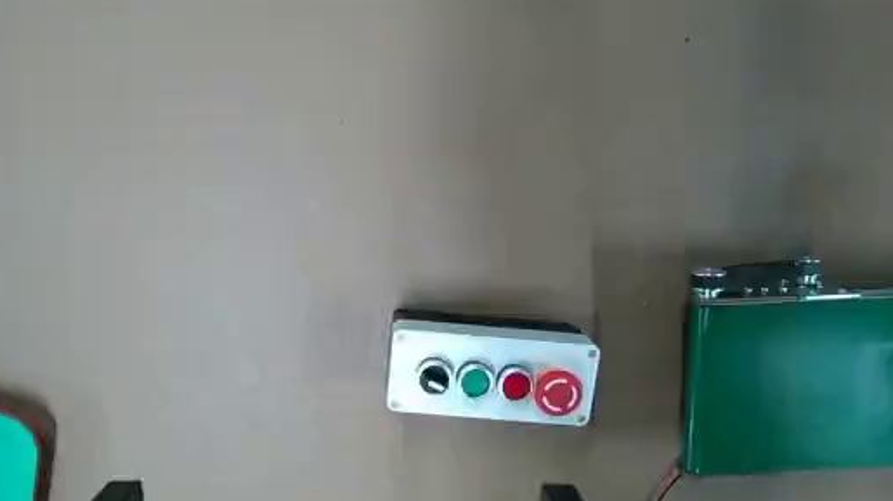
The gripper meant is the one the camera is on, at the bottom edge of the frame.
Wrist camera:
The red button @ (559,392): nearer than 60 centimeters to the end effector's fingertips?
yep
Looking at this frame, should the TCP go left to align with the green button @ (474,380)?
nope
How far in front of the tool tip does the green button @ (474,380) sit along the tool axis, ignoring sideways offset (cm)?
38.2
